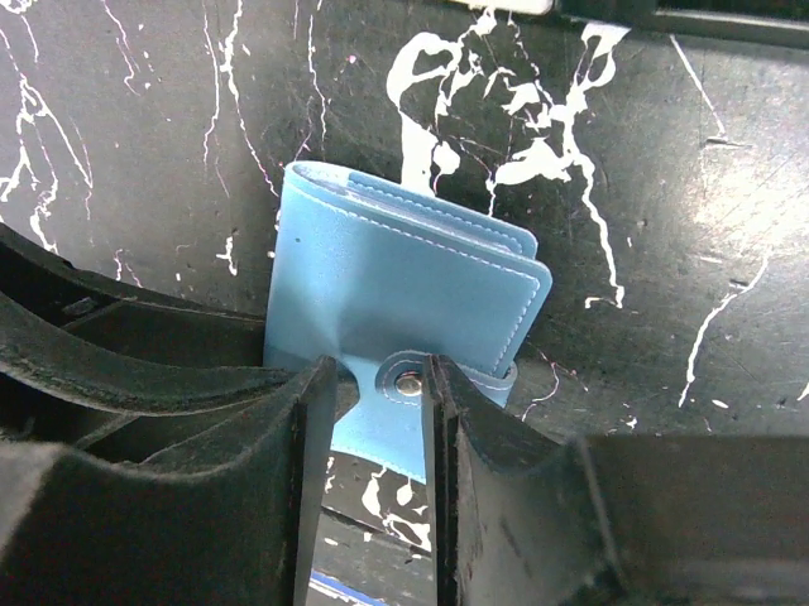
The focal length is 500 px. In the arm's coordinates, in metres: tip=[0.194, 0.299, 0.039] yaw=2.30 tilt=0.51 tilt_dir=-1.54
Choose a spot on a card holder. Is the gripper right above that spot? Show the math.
Card holder: pixel (392, 277)
Spot straight below the gripper: (383, 357)
Offset right in the picture ≈ 0.003 m
Offset up in the picture ≈ 0.028 m
Picture right, in the arm's axes = (cos(yaw), sin(yaw)) = (cos(2.30), sin(2.30)) = (-0.666, 0.746)
Picture up, in the arm's axes = (-sin(yaw), cos(yaw)) = (-0.746, -0.666)
Move = offset right × picture right + offset up × picture up = 0.003 × (-0.666, 0.746) + 0.028 × (-0.746, -0.666) = (-0.023, -0.016) m
Target = tip + move = (0.194, 0.299) + (-0.023, -0.016) = (0.171, 0.283) m
Distance to move = √((-0.023)² + (-0.016)²) = 0.028 m
Lined up (within 0.02 m)? 0.028 ≥ 0.02, so no
